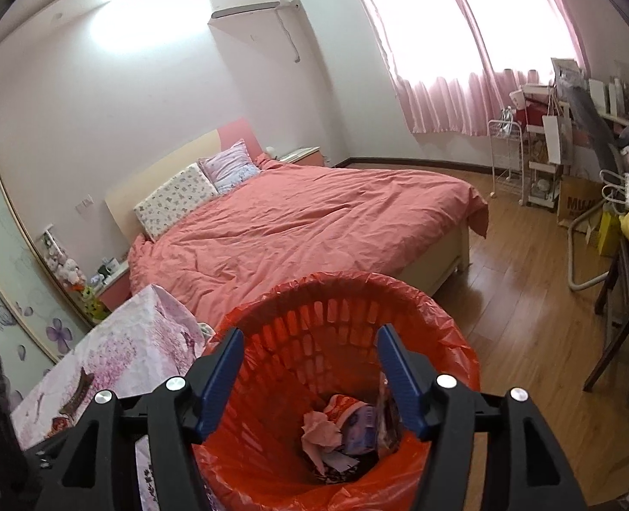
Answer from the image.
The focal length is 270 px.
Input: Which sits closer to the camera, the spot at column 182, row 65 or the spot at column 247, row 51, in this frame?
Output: spot at column 182, row 65
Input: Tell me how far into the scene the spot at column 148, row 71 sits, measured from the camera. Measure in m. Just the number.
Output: 1.6
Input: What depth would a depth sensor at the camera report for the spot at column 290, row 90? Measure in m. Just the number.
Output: 2.4
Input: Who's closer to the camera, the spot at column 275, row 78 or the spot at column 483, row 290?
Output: spot at column 483, row 290
